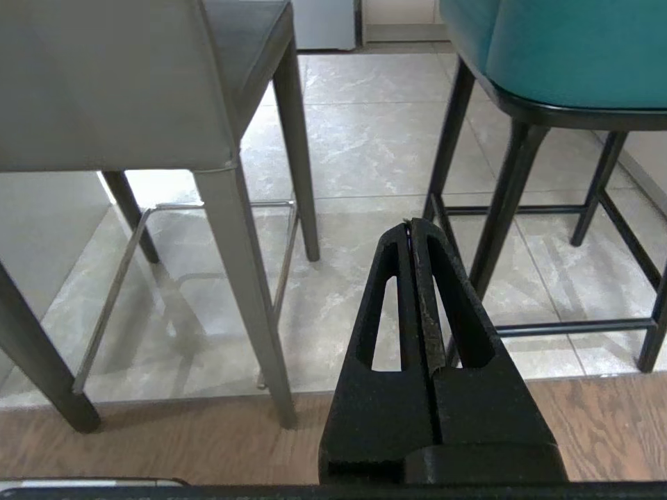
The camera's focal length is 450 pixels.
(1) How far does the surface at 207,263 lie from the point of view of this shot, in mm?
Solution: 1110
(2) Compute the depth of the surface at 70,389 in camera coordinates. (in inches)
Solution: 30
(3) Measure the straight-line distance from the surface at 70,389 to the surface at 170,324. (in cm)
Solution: 25
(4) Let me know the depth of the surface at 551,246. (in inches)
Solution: 43
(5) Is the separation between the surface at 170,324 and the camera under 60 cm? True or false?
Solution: false
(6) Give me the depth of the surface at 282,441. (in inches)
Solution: 31
